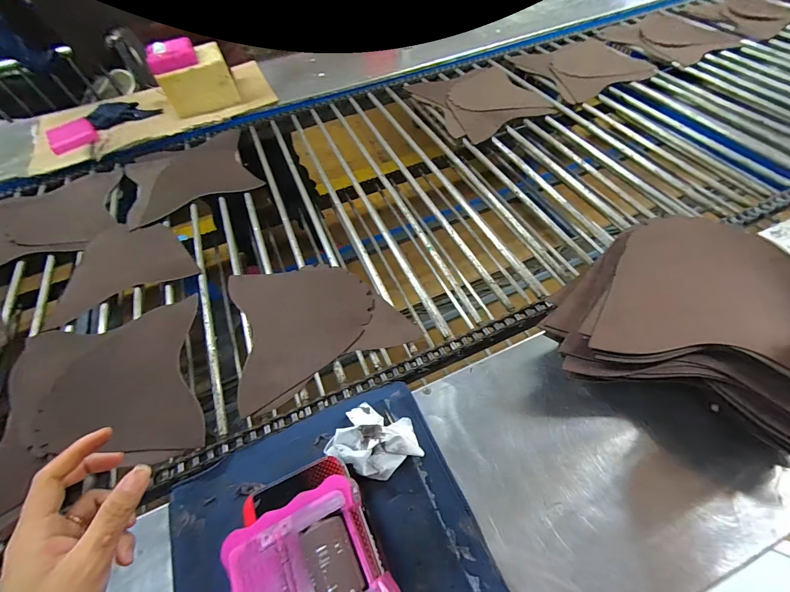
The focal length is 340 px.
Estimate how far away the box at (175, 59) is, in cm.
86.5
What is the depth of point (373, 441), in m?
0.381
